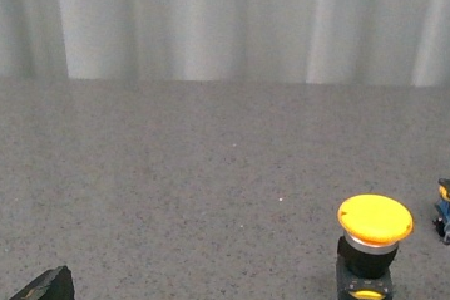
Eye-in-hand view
Question: Distance between end-effector fingertips and the yellow cap at pixel <374, 219> (m)? Round it.
Answer: 0.18 m

